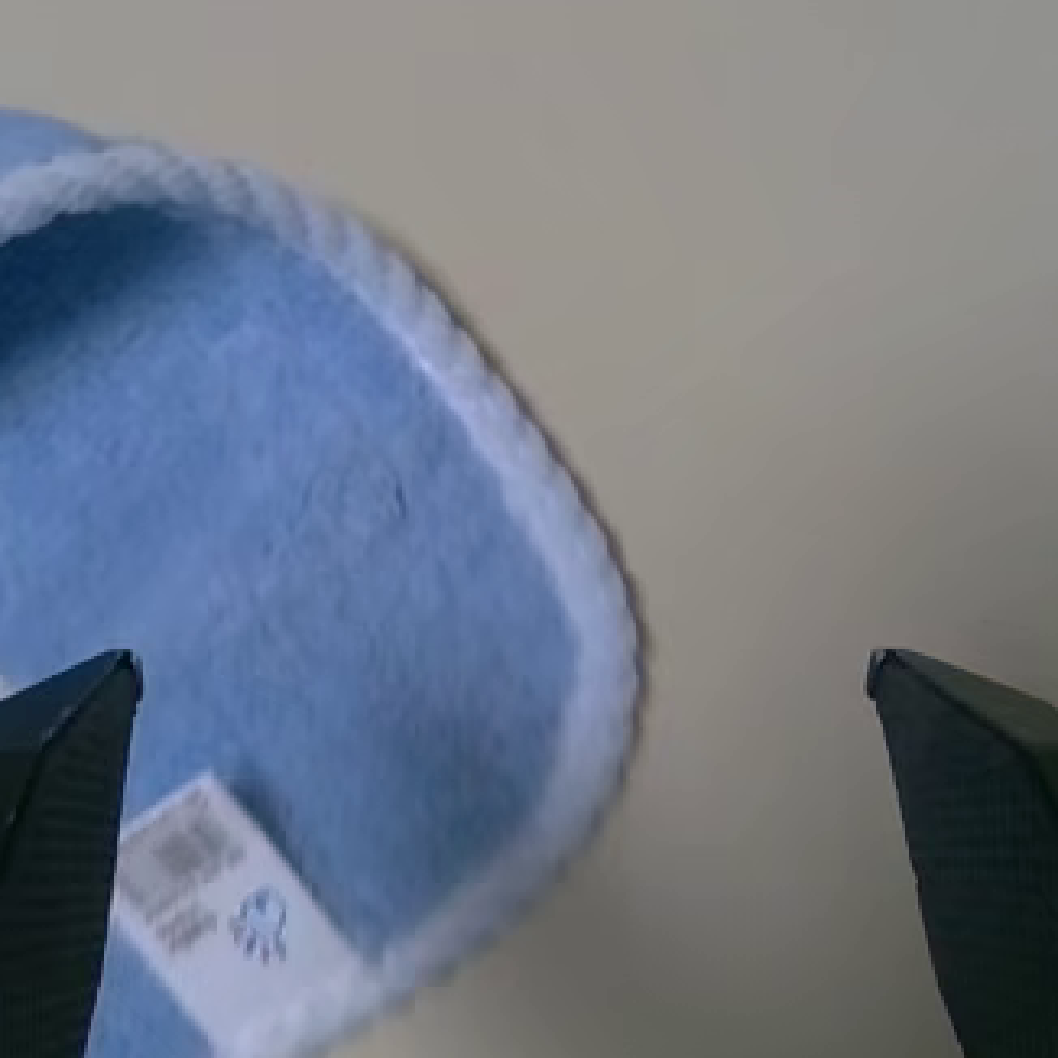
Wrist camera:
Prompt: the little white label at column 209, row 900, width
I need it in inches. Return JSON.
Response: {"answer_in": 1}

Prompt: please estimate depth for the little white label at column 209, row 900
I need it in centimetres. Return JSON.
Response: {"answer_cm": 18}

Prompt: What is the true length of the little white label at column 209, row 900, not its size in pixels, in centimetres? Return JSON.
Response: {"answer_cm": 3}

